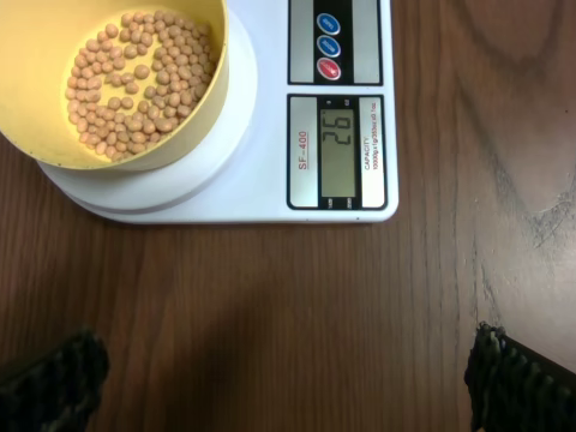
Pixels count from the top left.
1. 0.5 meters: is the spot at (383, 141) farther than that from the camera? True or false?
false
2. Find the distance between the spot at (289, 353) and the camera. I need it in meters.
0.219
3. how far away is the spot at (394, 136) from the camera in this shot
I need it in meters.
0.222
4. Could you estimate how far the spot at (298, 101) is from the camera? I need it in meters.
0.226
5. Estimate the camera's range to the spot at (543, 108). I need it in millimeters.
228
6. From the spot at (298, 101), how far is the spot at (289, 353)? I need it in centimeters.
14.4
